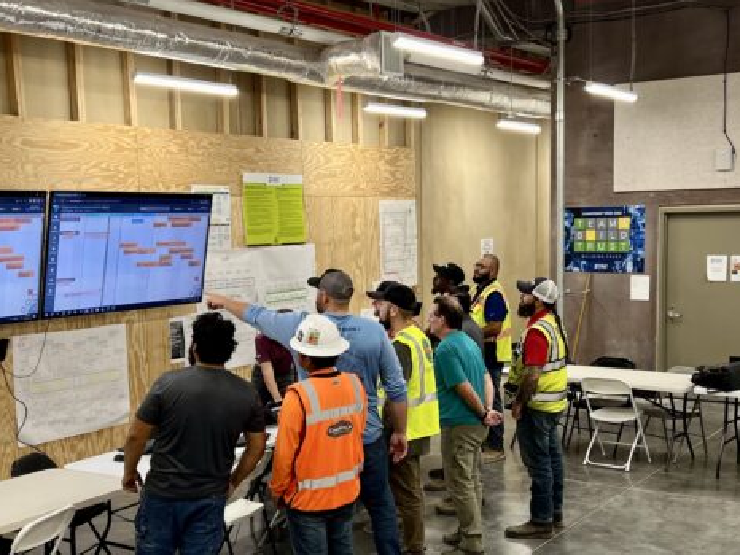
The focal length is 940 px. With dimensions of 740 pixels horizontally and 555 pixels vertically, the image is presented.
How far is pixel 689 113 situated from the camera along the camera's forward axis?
1040 centimetres

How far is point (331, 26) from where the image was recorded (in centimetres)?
830

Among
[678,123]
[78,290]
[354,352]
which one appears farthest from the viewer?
[678,123]

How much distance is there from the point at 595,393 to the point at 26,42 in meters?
5.24

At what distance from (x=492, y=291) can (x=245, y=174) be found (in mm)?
2526

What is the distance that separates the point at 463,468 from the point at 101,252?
135 inches

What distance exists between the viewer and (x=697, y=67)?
10364 mm

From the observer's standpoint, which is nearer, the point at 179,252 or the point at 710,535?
the point at 710,535

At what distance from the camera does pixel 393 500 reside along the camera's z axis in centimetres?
498

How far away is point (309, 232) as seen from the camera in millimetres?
9442

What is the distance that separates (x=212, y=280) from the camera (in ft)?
27.8

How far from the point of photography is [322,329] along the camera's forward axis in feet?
14.0

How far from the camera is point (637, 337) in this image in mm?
10855

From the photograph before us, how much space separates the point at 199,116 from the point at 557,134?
14.2ft

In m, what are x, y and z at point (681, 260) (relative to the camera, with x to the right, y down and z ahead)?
(3.47, -0.19, 10.58)

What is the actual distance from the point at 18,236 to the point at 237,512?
2.78m

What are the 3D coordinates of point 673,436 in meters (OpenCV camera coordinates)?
(2.63, 1.38, 8.14)

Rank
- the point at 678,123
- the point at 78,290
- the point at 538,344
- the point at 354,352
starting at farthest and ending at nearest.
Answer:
the point at 678,123 > the point at 78,290 > the point at 538,344 > the point at 354,352

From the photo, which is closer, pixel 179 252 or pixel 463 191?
pixel 179 252

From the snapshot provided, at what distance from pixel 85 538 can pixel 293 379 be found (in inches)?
77.8

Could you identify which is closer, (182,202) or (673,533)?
(673,533)

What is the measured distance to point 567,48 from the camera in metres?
11.2

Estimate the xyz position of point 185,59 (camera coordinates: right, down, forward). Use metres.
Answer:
(-1.42, -1.67, 7.31)
